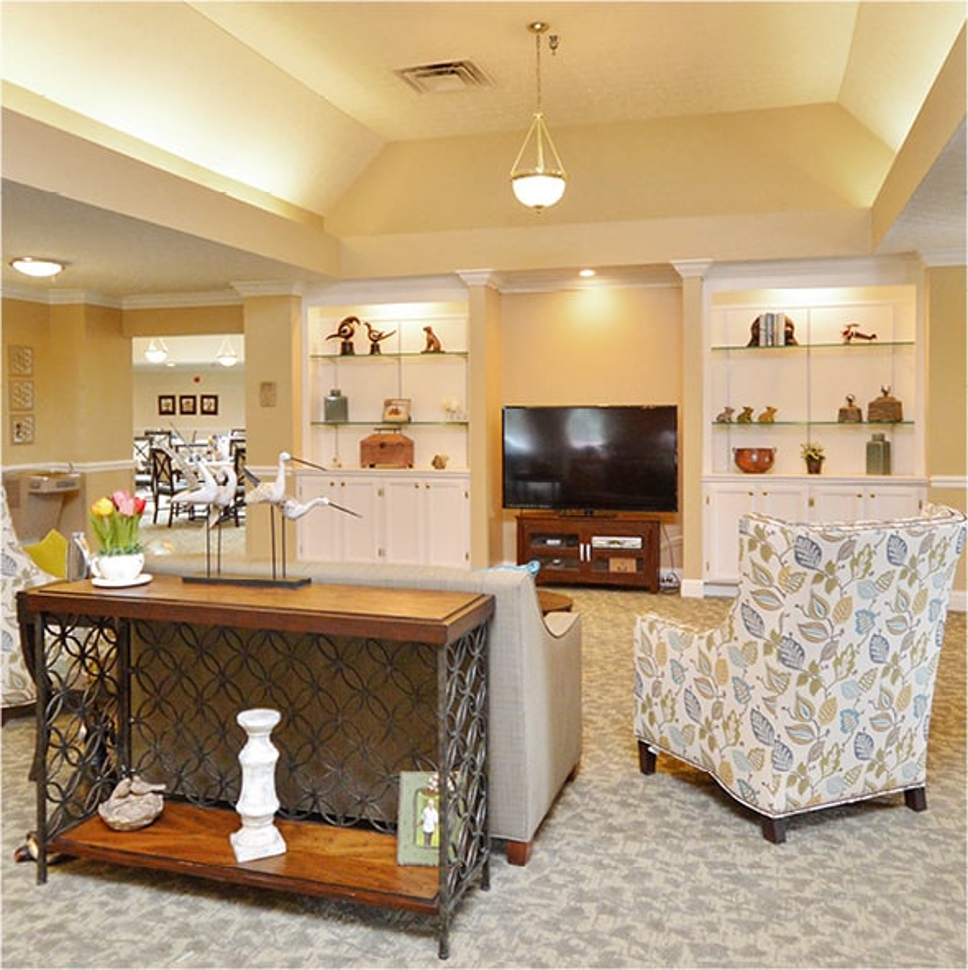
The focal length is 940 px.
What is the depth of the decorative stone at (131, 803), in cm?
284.3
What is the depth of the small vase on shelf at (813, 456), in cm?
714.1
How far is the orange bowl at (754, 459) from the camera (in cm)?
721.5
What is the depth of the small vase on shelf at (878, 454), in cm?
698.0
